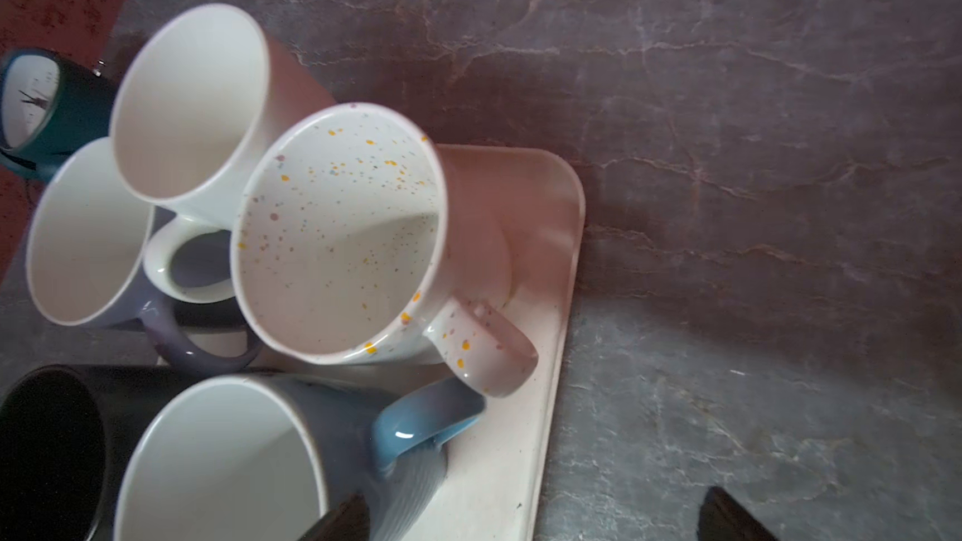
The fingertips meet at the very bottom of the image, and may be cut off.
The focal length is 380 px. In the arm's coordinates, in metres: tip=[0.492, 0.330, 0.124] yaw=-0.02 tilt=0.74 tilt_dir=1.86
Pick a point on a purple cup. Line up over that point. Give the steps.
Purple cup: pixel (87, 231)
Where the gripper would land: (579, 453)
Error right in the image ≈ -0.245 m
Error up in the image ≈ 0.108 m
Image right, in the arm's axes = (cos(yaw), sin(yaw)) = (cos(-0.02), sin(-0.02)) = (1.000, -0.020)
Image up, in the arm's axes = (-sin(yaw), cos(yaw)) = (0.020, 1.000)
Move = error right × image right + error up × image up = -0.245 × (1.000, -0.020) + 0.108 × (0.020, 1.000) = (-0.243, 0.113) m
New position = tip + move = (0.492, 0.330) + (-0.243, 0.113) = (0.249, 0.443) m
Distance to move = √((-0.243)² + 0.113²) = 0.268 m
Lined up already (within 0.02 m)? 0.268 ≥ 0.02, so no
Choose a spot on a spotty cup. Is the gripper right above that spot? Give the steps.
Spotty cup: pixel (342, 236)
Where the gripper would land: (579, 453)
Error right in the image ≈ -0.107 m
Error up in the image ≈ 0.100 m
Image right, in the arm's axes = (cos(yaw), sin(yaw)) = (cos(-0.02), sin(-0.02)) = (1.000, -0.020)
Image up, in the arm's axes = (-sin(yaw), cos(yaw)) = (0.020, 1.000)
Move = error right × image right + error up × image up = -0.107 × (1.000, -0.020) + 0.100 × (0.020, 1.000) = (-0.105, 0.102) m
New position = tip + move = (0.492, 0.330) + (-0.105, 0.102) = (0.387, 0.432) m
Distance to move = √((-0.105)² + 0.102²) = 0.146 m
Lined up (within 0.02 m)? 0.146 ≥ 0.02, so no
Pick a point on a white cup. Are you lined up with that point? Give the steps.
White cup: pixel (185, 102)
Where the gripper would land: (579, 453)
Error right in the image ≈ -0.161 m
Error up in the image ≈ 0.151 m
Image right, in the arm's axes = (cos(yaw), sin(yaw)) = (cos(-0.02), sin(-0.02)) = (1.000, -0.020)
Image up, in the arm's axes = (-sin(yaw), cos(yaw)) = (0.020, 1.000)
Move = error right × image right + error up × image up = -0.161 × (1.000, -0.020) + 0.151 × (0.020, 1.000) = (-0.158, 0.154) m
New position = tip + move = (0.492, 0.330) + (-0.158, 0.154) = (0.334, 0.484) m
Distance to move = √((-0.158)² + 0.154²) = 0.221 m
Lined up (within 0.02 m)? 0.221 ≥ 0.02, so no
